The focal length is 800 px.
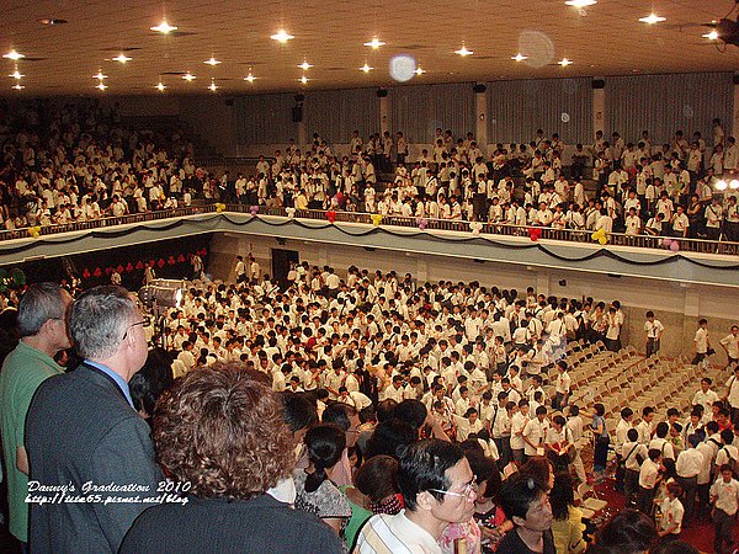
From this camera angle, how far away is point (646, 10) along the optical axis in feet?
30.1

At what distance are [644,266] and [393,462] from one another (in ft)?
45.4

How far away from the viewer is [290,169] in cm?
2522

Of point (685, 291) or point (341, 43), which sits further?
point (685, 291)

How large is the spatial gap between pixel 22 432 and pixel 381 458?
213cm

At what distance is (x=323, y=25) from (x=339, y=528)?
7.61 m

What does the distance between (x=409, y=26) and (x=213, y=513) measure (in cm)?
938

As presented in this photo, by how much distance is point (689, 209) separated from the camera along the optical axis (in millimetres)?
16938

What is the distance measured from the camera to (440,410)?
474 inches

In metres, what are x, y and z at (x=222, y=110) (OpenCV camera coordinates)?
(-5.64, -6.39, 30.75)

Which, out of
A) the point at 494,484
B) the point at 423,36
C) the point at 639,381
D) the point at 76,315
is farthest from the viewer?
the point at 639,381

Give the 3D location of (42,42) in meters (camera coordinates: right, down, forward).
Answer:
(-4.49, -3.22, 11.02)

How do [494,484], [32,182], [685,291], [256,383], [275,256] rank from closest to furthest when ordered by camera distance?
[256,383] → [494,484] → [685,291] → [32,182] → [275,256]

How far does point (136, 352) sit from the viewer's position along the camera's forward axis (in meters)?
2.66

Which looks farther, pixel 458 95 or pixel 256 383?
pixel 458 95

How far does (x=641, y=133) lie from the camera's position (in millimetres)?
21359

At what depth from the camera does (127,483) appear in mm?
2344

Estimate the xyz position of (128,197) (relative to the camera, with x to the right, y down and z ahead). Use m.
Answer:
(-7.02, -2.32, 23.42)

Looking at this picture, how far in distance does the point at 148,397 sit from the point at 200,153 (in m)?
26.0

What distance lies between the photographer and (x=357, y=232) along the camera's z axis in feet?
73.3

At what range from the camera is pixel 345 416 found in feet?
20.5

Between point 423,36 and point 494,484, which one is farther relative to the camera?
point 423,36

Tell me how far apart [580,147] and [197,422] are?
21174mm
